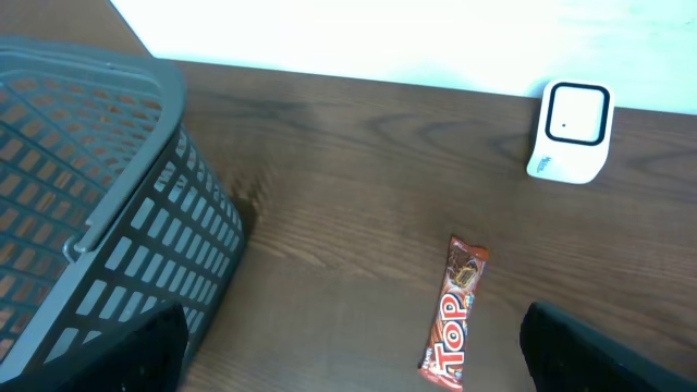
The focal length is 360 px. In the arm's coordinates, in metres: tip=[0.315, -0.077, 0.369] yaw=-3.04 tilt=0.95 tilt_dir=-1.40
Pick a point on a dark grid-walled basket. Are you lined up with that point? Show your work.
Dark grid-walled basket: pixel (122, 241)
Where the gripper would land if it went straight down: (379, 370)
Error right in the image ≈ -0.194 m
Error up in the image ≈ 0.084 m
Image right, in the arm's axes = (cos(yaw), sin(yaw)) = (cos(-3.04), sin(-3.04)) = (-0.995, -0.101)
Image up, in the arm's axes = (-sin(yaw), cos(yaw)) = (0.101, -0.995)
Move = error right × image right + error up × image up = -0.194 × (-0.995, -0.101) + 0.084 × (0.101, -0.995) = (0.202, -0.064) m
New position = tip + move = (0.315, -0.077) + (0.202, -0.064) = (0.517, -0.141) m
Distance to move = √(0.202² + (-0.064)²) = 0.212 m
Lined up (within 0.02 m)? 0.212 ≥ 0.02, so no
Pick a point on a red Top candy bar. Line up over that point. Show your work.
Red Top candy bar: pixel (468, 257)
Where the gripper would land if it went straight down: (379, 370)
Error right in the image ≈ 0.121 m
Error up in the image ≈ 0.133 m
Image right, in the arm's axes = (cos(yaw), sin(yaw)) = (cos(-3.04), sin(-3.04)) = (-0.995, -0.101)
Image up, in the arm's axes = (-sin(yaw), cos(yaw)) = (0.101, -0.995)
Move = error right × image right + error up × image up = 0.121 × (-0.995, -0.101) + 0.133 × (0.101, -0.995) = (-0.107, -0.145) m
New position = tip + move = (0.315, -0.077) + (-0.107, -0.145) = (0.208, -0.222) m
Distance to move = √((-0.107)² + (-0.145)²) = 0.180 m
Lined up before the move (within 0.02 m)? 0.180 ≥ 0.02, so no
